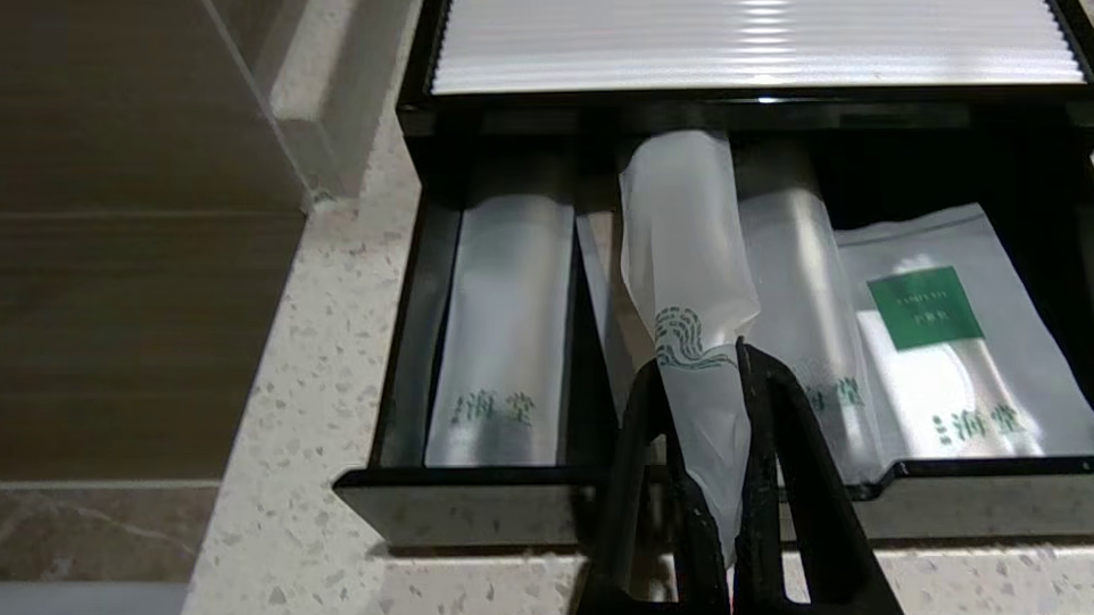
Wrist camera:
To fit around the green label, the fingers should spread 2.8 cm.
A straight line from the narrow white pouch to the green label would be 10.7 cm long.
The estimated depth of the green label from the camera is 22.3 cm.
